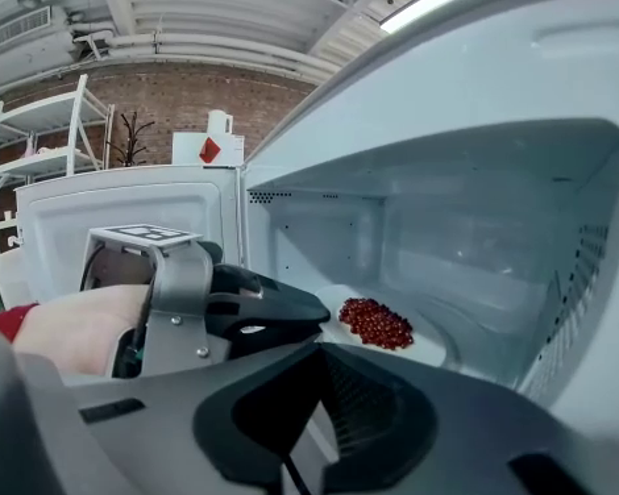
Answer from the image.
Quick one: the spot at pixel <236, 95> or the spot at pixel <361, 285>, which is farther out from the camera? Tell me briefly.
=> The spot at pixel <236, 95>, I'd say.
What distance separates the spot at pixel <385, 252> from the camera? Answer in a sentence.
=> It's 0.339 meters away.
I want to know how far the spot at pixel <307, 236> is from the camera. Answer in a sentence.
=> That's 0.284 meters.
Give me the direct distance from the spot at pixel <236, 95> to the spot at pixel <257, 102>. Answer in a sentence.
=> I'd say 0.234 meters.
